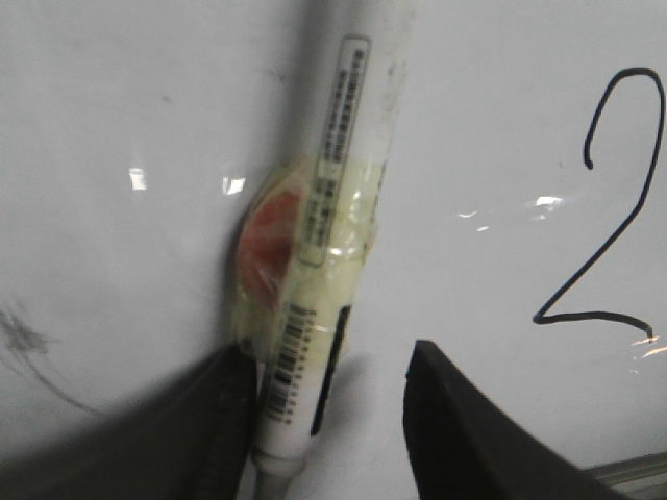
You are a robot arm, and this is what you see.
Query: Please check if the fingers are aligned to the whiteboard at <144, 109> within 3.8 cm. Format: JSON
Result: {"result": false}
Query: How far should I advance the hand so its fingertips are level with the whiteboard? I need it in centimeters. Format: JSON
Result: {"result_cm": 1.1}
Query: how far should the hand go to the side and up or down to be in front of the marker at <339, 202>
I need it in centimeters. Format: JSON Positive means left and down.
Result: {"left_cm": -0.1, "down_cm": -4.2}
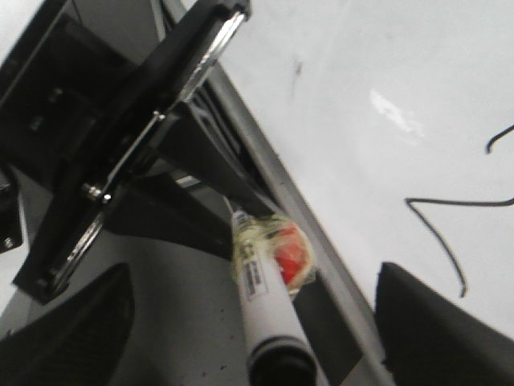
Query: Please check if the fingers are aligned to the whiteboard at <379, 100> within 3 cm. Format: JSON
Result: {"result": false}
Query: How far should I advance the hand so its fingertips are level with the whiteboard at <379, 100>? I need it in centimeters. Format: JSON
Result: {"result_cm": 16.3}
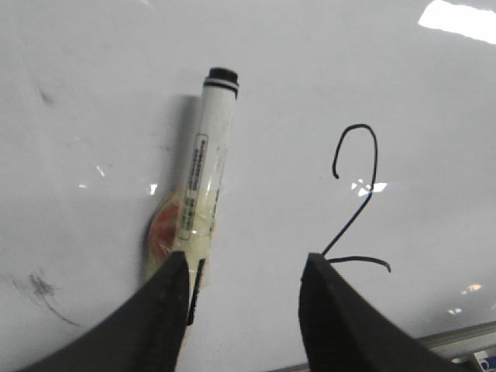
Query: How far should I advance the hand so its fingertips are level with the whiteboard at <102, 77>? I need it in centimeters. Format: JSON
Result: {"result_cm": 6.8}
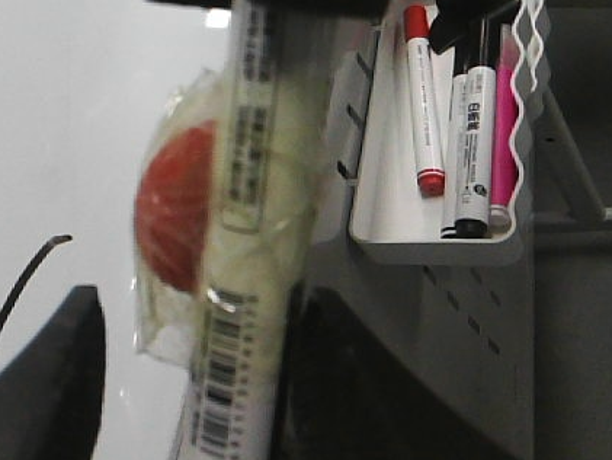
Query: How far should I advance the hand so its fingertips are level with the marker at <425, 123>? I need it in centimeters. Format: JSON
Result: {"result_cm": 30.1}
